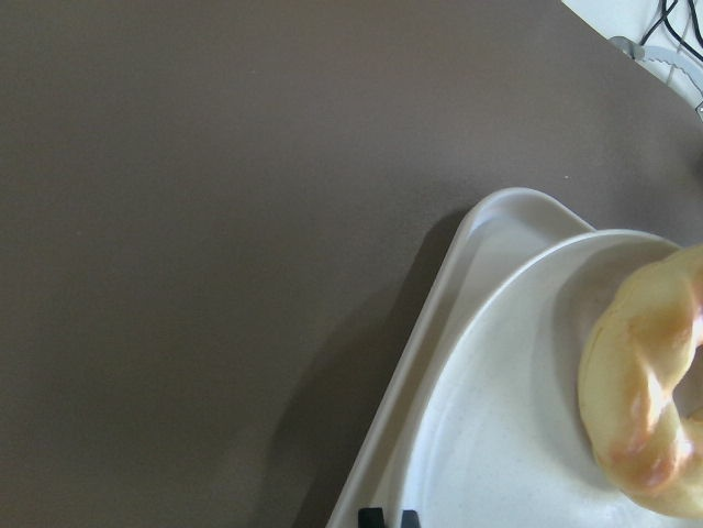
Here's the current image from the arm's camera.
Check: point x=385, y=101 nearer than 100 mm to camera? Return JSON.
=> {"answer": false}
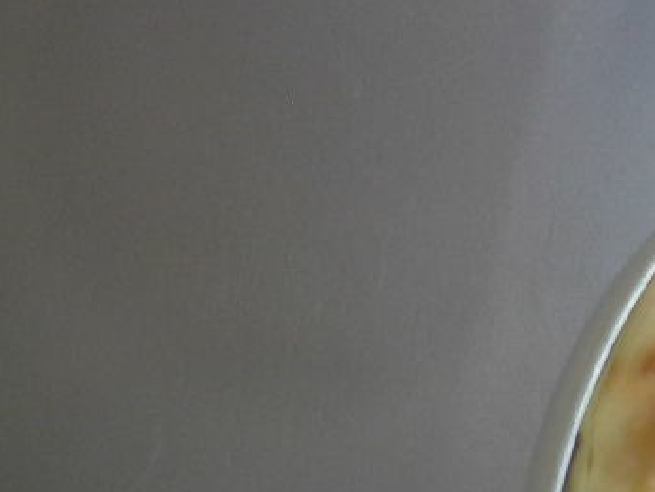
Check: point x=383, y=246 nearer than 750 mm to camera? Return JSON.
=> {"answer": true}
